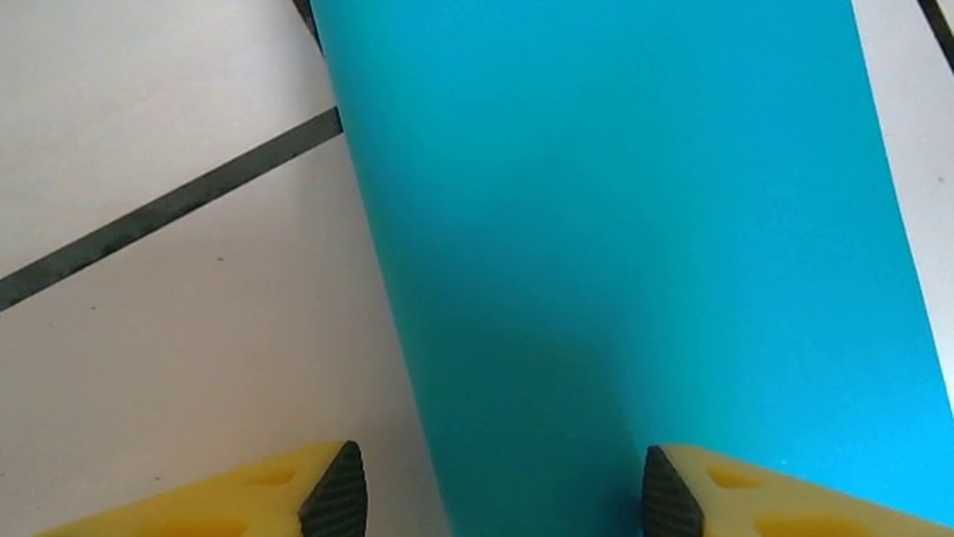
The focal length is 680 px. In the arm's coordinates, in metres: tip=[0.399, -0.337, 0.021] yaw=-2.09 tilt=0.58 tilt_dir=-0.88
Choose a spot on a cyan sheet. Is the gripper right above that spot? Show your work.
Cyan sheet: pixel (602, 84)
Going straight down, the gripper lands at: (500, 469)
Gap right in the image ≈ 0.016 m
Gap up in the image ≈ 0.058 m
Image right, in the arm's axes = (cos(yaw), sin(yaw)) = (cos(-2.09), sin(-2.09)) = (-0.496, -0.868)
Image up, in the arm's axes = (-sin(yaw), cos(yaw)) = (0.868, -0.496)
Move = gap right × image right + gap up × image up = 0.016 × (-0.496, -0.868) + 0.058 × (0.868, -0.496) = (0.042, -0.043) m
Target = tip + move = (0.399, -0.337) + (0.042, -0.043) = (0.441, -0.380) m
Distance to move = √(0.042² + (-0.043)²) = 0.060 m
Lined up (within 0.02 m)? 0.060 ≥ 0.02, so no
